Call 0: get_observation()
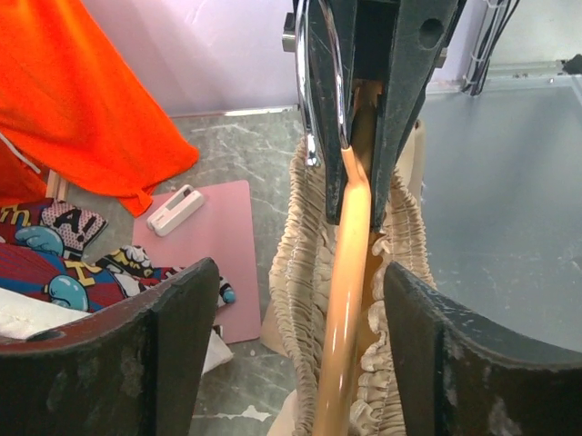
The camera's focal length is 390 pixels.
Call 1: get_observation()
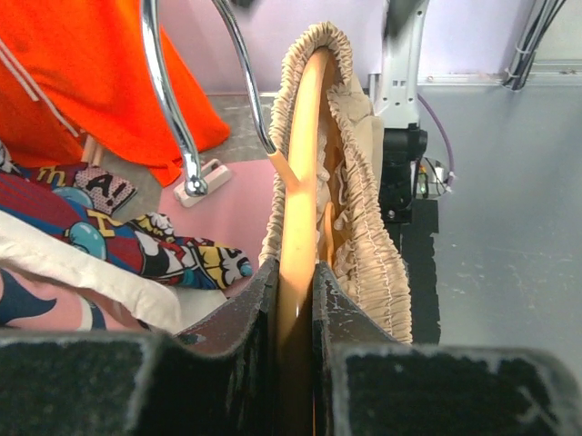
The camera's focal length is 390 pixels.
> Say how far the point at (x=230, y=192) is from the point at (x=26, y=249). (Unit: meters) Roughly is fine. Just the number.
0.43
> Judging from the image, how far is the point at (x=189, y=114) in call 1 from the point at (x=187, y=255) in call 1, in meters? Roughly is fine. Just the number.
0.29
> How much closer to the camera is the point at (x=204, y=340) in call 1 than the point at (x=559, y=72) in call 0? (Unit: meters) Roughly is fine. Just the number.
0.74
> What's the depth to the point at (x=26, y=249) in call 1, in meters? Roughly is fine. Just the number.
0.31
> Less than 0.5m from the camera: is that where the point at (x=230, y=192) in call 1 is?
no
